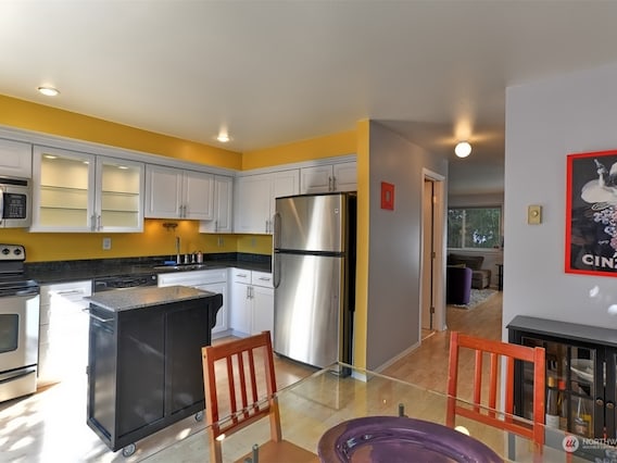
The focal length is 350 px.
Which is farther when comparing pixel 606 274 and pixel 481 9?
pixel 606 274

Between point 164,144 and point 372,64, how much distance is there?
266 cm

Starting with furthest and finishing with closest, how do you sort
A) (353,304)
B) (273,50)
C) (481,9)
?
(353,304) → (273,50) → (481,9)

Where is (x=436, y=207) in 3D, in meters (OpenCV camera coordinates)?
(1.72, -0.33, 4.79)

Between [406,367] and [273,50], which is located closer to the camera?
[273,50]

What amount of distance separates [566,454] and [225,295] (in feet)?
11.7

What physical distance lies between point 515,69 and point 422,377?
262 centimetres

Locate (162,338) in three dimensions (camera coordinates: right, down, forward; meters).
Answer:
(-0.91, 0.67, 2.14)

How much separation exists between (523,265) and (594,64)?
129 cm

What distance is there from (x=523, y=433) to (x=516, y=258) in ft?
4.18

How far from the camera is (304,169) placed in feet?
12.8

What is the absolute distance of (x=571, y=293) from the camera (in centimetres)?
226

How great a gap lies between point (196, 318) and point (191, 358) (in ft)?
0.84

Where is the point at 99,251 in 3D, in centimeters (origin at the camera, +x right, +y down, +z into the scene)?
(-223, 21, 362)

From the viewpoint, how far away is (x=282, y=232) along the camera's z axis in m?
3.60

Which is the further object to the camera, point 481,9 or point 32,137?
point 32,137

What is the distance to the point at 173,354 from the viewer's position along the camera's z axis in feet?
7.21

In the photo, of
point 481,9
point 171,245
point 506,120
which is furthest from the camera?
point 171,245

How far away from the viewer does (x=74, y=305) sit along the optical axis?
9.58ft

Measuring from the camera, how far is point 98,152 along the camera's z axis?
3.29m

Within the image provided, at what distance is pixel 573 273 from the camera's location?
225 cm

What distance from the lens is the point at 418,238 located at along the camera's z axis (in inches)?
164

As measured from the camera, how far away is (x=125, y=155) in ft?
11.5
